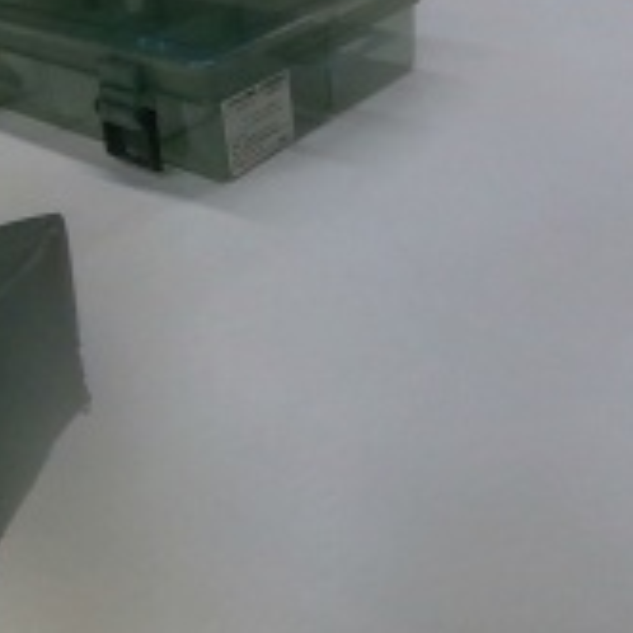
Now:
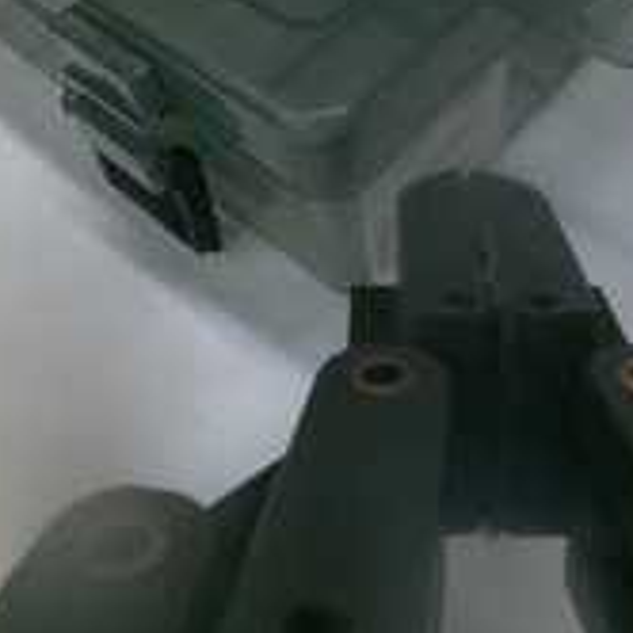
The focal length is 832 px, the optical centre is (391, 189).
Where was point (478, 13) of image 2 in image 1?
[270, 45]
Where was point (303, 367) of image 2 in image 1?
[199, 202]
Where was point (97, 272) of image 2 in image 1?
[99, 186]
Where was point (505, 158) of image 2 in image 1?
[297, 143]
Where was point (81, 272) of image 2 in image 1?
[91, 187]
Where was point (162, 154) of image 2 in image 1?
[139, 109]
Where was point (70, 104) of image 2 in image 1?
[97, 101]
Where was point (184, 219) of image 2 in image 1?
[146, 147]
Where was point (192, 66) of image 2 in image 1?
[156, 60]
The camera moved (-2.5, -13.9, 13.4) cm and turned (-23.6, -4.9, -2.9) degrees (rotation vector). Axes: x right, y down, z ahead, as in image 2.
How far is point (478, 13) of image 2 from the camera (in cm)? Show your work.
Same point in image 1: (270, 45)
Lens distortion: small
With the camera's turn undone = (270, 45) rotated by (23.6, 4.9, 2.9) degrees = (346, -362)
Shift in y = -362 - 13 = -375 px
Pixels from centre = -362 - 189 = -551 px
Depth = (focal length × move down - pixels from centre × move ahead) / shift = (832 × (-13.9) - (-551) × 13.4) / (-375) = (-11564.8 - (-7383.4)) / (-375) = -4181.4 / (-375) = 11.2 cm
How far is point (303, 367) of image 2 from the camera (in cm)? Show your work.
Same point in image 1: (199, 202)
Lens distortion: small
With the camera's turn undone = (199, 202) rotated by (23.6, 4.9, 2.9) degrees = (269, -165)
Shift in y = -165 - 367 = -532 px
Pixels from centre = -165 - 189 = -354 px
Depth = (focal length × move down - pixels from centre × move ahead) / shift = (832 × (-13.9) - (-354) × 13.4) / (-532) = (-11564.8 - (-4743.6)) / (-532) = -6821.2 / (-532) = 12.8 cm
